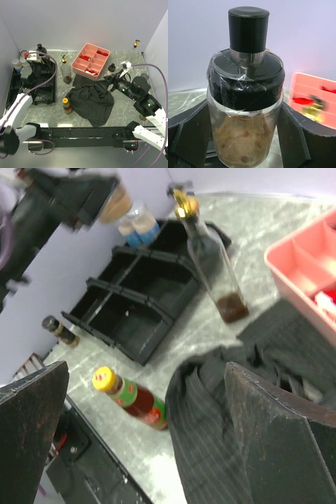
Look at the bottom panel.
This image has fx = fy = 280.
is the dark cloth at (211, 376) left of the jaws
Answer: No
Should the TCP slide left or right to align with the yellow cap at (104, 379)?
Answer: Left
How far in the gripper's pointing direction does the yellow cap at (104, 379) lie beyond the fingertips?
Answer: 11.6 cm
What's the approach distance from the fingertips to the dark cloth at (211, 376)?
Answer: 15.4 cm
